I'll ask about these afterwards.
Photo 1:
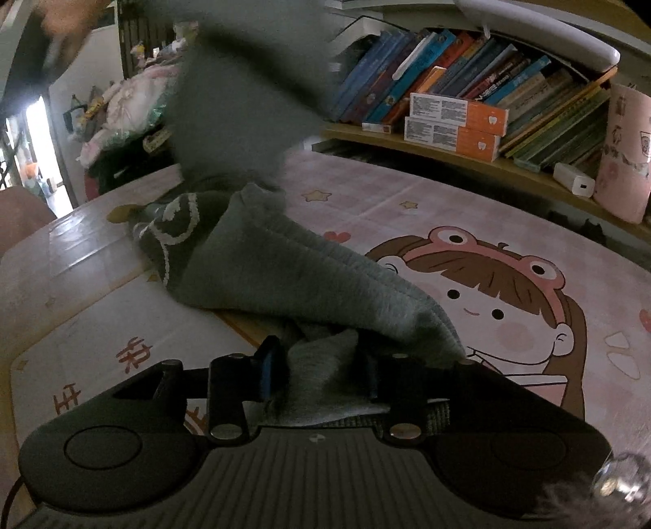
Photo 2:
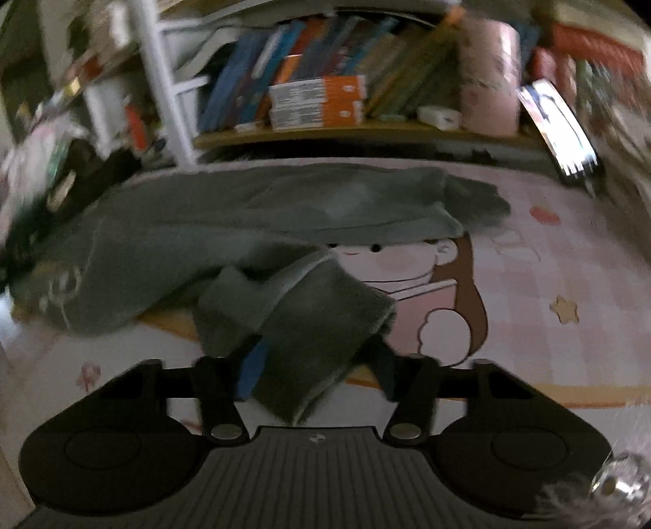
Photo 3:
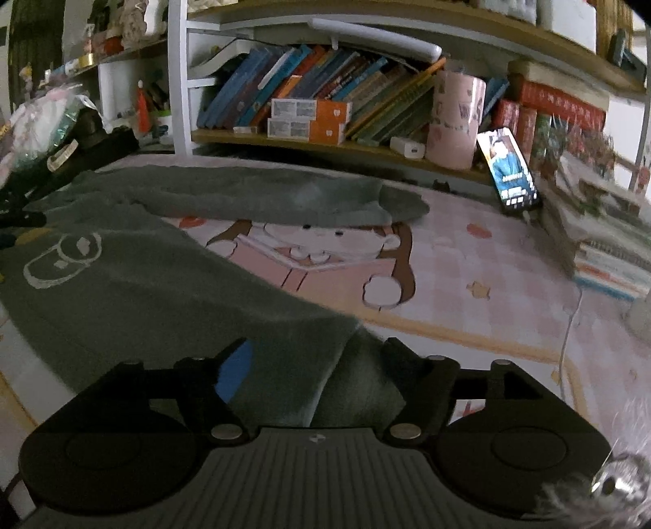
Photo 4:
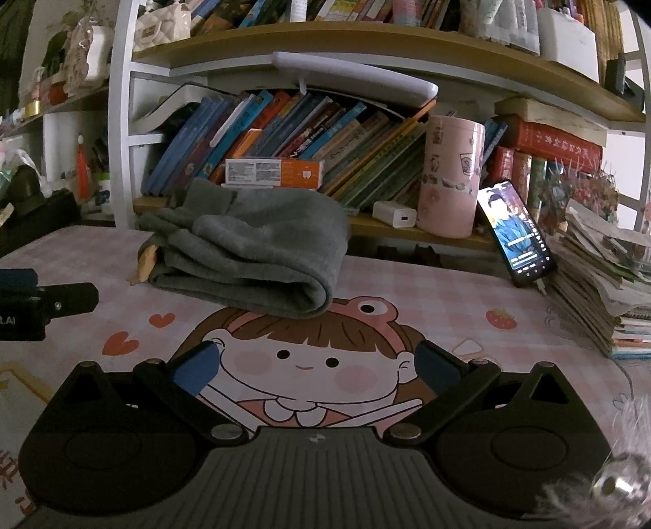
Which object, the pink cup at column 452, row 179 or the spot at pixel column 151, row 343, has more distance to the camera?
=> the pink cup at column 452, row 179
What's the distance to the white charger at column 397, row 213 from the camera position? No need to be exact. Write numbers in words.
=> forty centimetres
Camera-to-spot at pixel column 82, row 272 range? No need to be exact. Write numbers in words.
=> thirty-one centimetres
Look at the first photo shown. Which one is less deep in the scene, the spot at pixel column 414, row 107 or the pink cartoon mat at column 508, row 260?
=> the pink cartoon mat at column 508, row 260
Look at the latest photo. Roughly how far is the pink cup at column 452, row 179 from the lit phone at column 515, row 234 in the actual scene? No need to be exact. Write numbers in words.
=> thirteen centimetres
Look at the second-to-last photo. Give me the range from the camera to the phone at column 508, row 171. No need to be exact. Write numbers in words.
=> forty-one centimetres
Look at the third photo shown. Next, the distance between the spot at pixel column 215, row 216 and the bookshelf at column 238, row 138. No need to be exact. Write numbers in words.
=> thirty centimetres
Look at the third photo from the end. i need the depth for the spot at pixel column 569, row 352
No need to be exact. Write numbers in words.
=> thirteen centimetres
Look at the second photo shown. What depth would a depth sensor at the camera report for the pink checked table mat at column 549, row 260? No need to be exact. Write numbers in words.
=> nineteen centimetres
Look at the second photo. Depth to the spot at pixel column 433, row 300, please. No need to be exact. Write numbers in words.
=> nineteen centimetres
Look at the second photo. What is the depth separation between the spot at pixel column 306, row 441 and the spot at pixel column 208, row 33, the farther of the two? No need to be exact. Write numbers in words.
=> forty-seven centimetres
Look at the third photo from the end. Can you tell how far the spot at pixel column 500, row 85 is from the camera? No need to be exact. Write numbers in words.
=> twenty-seven centimetres
